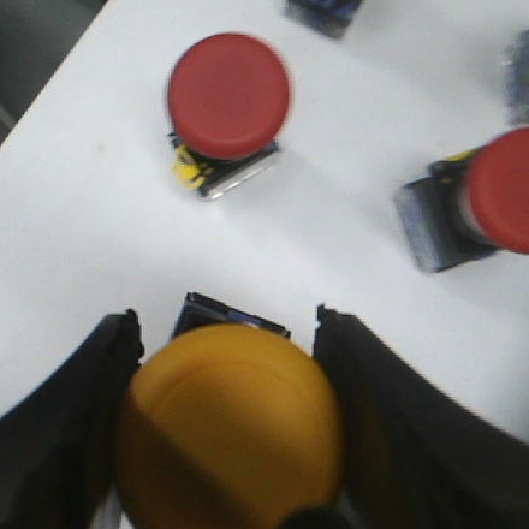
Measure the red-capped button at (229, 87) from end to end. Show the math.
True size ≈ 3.7 cm
Opposite edges: (229, 34), (229, 159)
Apparent size = 159 − 34 = 125 px
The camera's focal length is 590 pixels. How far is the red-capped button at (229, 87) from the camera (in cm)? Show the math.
Depth = focal length × true size ÷ apparent size = 590 × 3.7 ÷ 125 = 17.5 cm
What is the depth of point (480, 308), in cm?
24.1
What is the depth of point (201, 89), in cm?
17.4
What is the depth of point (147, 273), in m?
0.24
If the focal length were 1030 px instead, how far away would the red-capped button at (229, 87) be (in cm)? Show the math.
Depth = focal length × true size ÷ apparent size = 1030 × 3.7 ÷ 125 = 30.5 cm
